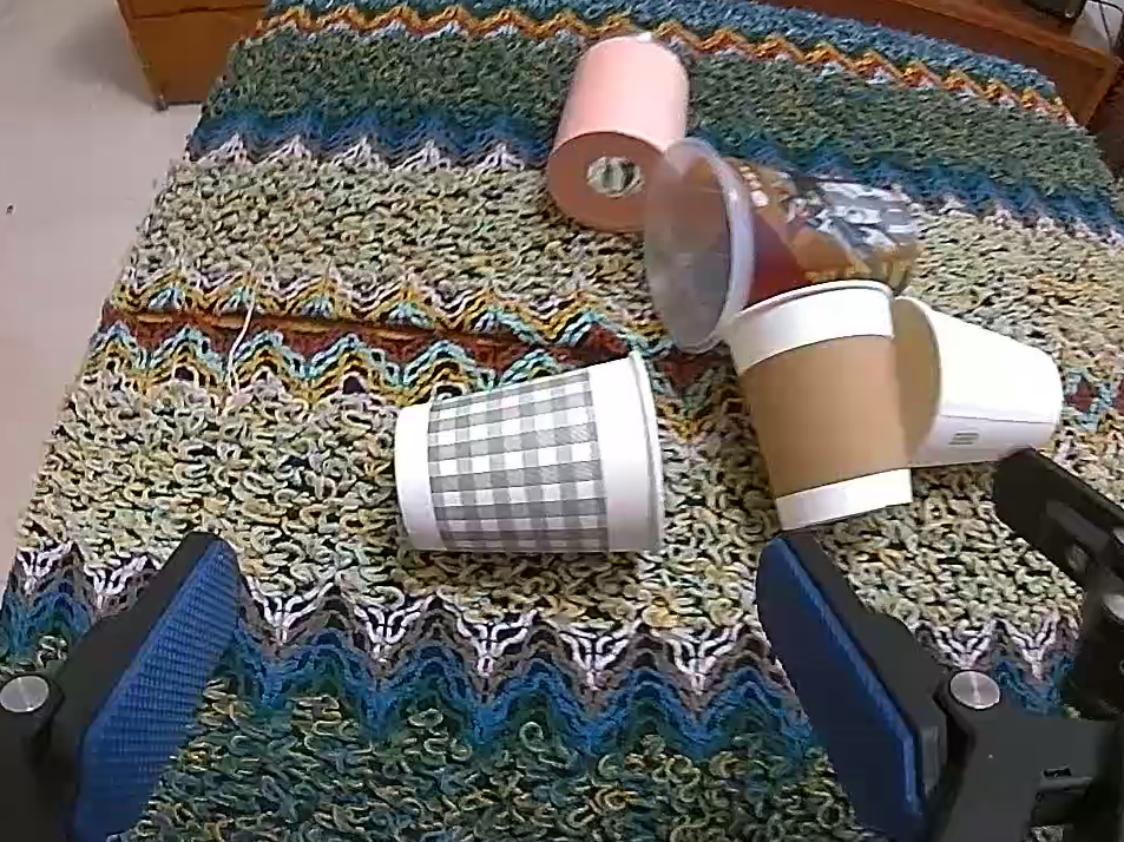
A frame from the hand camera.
Input: With a horizontal ruler's zero at the left edge of the photo, which has the larger reading, the pink cup at pixel x=618, y=117 or the white cup at pixel x=978, y=388?
Output: the white cup
Input: Suppose the planner mirrors the frame horizontally. Which side, right or left, holds the brown-sleeved cup at pixel x=825, y=400?
Output: left
Input: If pixel rows were numbered from the bottom of the photo upward, which of the pink cup at pixel x=618, y=117 or the white cup at pixel x=978, y=388 would sit on a higher-numbered row?
Output: the pink cup
Input: Along the camera's left-right direction, which way would the brown-sleeved cup at pixel x=825, y=400 have to move to get closer to the pink cup at pixel x=618, y=117: right or left?
Output: left
Input: From the camera's view, does putting your hand on the left side of the grey checked paper cup at pixel x=530, y=459 and pushing move the grey checked paper cup at pixel x=530, y=459 toward the white cup at pixel x=978, y=388?
Output: yes
